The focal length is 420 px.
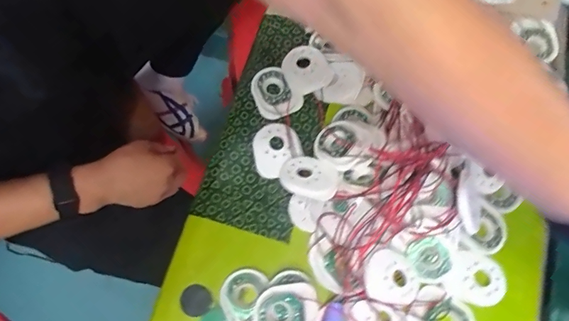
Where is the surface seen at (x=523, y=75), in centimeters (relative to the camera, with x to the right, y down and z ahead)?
(12.7, -4.5, 22.1)

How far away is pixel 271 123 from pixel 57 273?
99.0 cm

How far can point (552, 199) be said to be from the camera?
0.259 meters

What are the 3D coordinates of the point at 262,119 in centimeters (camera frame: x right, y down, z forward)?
(-2.4, -4.3, 44.4)

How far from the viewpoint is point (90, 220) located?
623 mm

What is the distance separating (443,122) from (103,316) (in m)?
1.114

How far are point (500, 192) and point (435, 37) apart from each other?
259 mm

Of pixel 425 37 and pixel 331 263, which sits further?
pixel 331 263

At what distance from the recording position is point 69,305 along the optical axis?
1099 mm

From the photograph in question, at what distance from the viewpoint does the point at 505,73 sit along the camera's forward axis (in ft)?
0.729

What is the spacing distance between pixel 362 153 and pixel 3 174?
406 millimetres

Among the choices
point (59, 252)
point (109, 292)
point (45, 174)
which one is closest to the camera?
point (45, 174)

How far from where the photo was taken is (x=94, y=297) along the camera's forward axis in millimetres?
1130

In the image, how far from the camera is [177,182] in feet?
1.956

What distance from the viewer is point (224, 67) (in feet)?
4.170

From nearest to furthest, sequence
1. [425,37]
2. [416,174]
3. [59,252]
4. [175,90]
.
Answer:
[425,37] → [416,174] → [59,252] → [175,90]

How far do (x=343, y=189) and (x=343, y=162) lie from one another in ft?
0.086

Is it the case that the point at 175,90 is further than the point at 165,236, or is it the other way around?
the point at 175,90

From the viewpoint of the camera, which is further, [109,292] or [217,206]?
[109,292]

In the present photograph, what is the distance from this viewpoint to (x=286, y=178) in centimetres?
39.7

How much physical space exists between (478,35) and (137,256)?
57.4 centimetres

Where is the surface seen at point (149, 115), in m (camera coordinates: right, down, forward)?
(-0.243, -0.081, 0.749)

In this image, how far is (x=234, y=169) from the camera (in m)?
0.427
